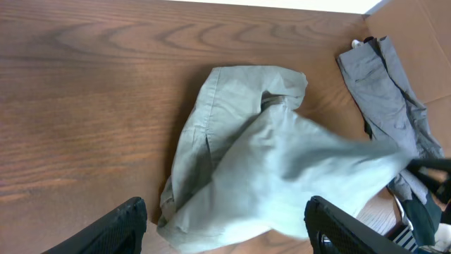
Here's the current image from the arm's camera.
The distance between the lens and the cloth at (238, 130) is 427 mm.
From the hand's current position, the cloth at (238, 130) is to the right.
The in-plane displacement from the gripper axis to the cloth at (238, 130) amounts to 21 mm right and 122 mm down.
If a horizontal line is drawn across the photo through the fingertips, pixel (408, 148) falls above it.
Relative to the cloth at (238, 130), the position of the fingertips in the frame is lower.
